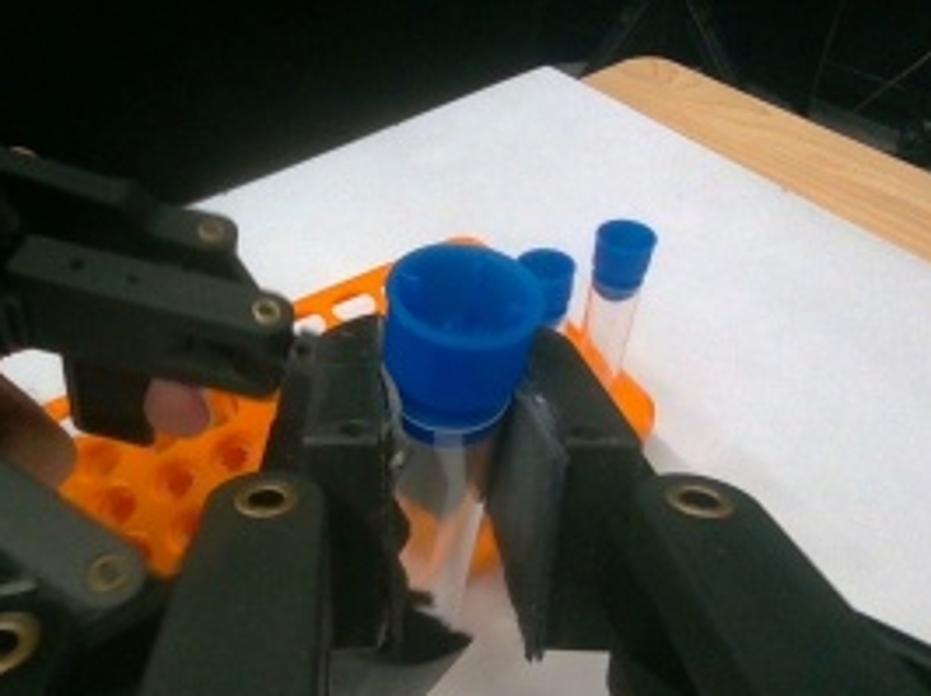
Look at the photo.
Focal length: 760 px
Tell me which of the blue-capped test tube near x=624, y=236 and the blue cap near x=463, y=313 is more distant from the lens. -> the blue-capped test tube
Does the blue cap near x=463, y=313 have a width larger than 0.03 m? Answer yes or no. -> no
